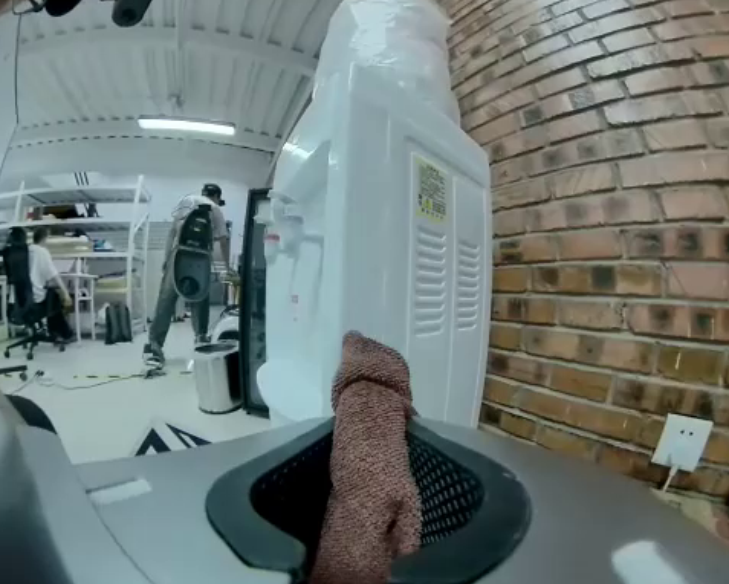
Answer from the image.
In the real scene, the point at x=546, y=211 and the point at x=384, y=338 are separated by 41.6 centimetres, point to point.
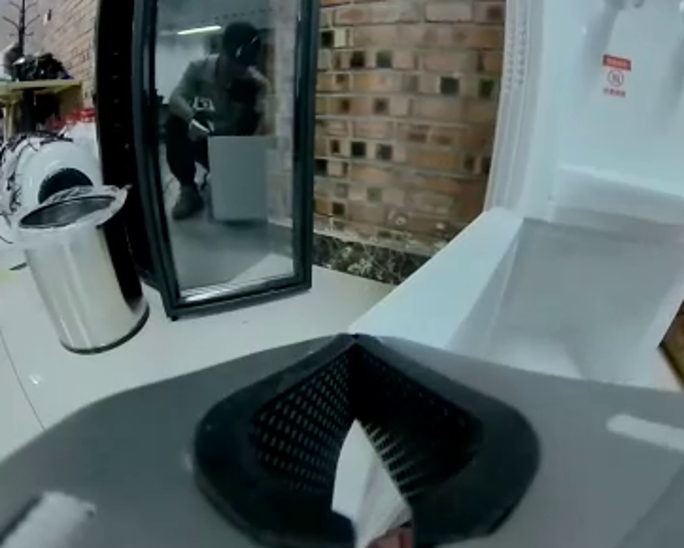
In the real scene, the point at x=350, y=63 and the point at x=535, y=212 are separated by 61.0 centimetres, point to point.
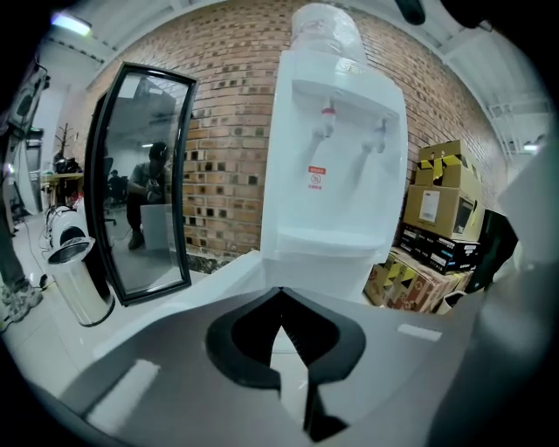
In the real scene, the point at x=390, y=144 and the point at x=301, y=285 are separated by 38.3 centimetres, point to point.
